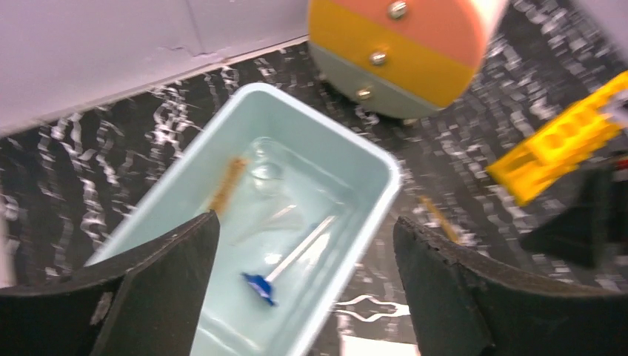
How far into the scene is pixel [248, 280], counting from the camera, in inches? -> About 16.1in.
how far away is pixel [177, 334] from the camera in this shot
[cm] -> About 10.4cm from the camera.
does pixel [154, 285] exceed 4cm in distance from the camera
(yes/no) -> Yes
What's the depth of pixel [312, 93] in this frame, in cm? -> The camera is 55.0cm from pixel [312, 93].
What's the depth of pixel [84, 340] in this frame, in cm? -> I'd estimate 6.2cm.
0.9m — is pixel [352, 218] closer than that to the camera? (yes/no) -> Yes
